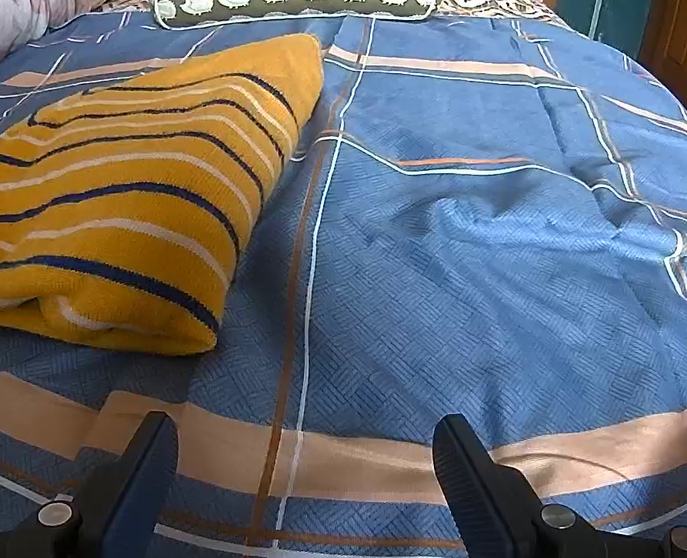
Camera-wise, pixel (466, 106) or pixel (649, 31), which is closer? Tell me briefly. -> Should be pixel (466, 106).
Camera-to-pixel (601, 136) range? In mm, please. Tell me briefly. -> Depth: 358 millimetres.
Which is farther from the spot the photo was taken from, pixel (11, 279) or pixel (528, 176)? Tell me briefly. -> Pixel (528, 176).
